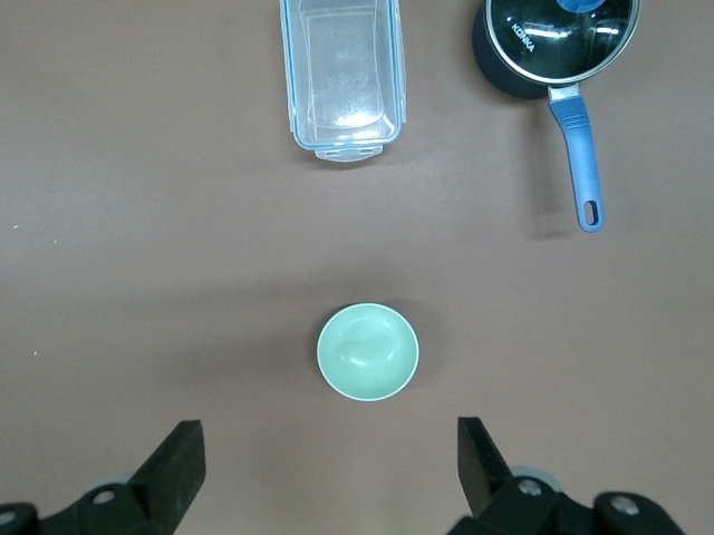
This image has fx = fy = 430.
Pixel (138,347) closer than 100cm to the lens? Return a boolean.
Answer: True
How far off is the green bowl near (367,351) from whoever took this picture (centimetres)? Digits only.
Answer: 61.6
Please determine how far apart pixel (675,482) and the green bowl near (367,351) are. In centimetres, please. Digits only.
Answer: 49.8
